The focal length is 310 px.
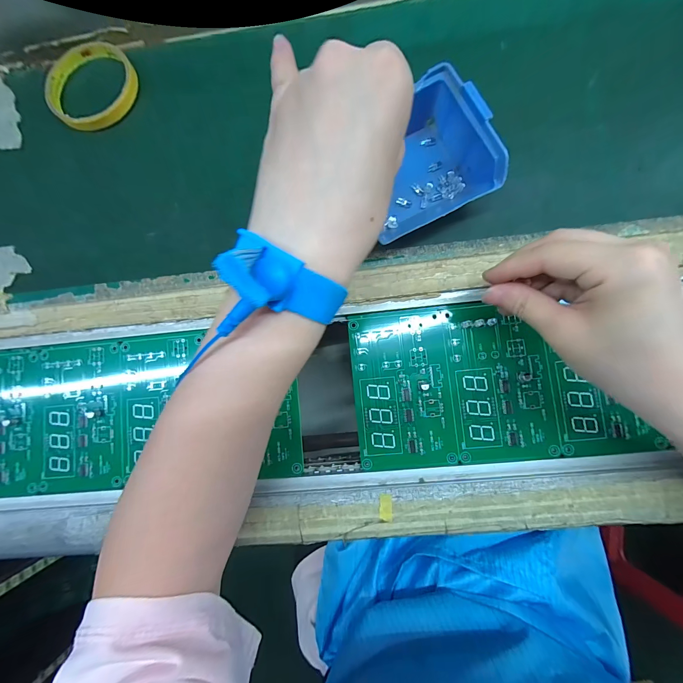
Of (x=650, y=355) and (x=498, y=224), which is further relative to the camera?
(x=498, y=224)

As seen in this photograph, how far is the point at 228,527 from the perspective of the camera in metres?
0.186

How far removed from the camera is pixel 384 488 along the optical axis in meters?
0.240

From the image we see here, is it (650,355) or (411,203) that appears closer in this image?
(650,355)

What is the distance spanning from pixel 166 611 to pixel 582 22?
0.506 meters

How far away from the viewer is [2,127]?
11.75 inches

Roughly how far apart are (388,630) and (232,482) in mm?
244

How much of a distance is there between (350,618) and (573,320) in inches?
14.48

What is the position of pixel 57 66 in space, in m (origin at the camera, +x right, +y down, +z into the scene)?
(-0.267, -0.259, 0.295)

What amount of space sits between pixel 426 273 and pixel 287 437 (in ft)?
0.576

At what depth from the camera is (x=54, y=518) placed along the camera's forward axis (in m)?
0.259

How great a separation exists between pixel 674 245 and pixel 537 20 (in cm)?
22.1

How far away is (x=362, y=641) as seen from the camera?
0.289m

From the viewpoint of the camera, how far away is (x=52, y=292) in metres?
0.271

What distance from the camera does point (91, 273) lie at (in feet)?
0.907

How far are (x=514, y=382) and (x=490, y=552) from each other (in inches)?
7.80

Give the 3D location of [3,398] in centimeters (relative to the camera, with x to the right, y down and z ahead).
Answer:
(-30.1, 5.0, 28.0)

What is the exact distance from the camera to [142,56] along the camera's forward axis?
0.295m

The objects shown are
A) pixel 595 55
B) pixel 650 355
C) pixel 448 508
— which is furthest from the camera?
pixel 595 55

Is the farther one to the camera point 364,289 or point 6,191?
point 6,191

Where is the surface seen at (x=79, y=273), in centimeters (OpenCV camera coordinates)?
(-23.2, -6.0, 27.8)

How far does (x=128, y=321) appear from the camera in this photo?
0.882 ft

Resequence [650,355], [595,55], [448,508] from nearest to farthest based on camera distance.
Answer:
[650,355] → [448,508] → [595,55]
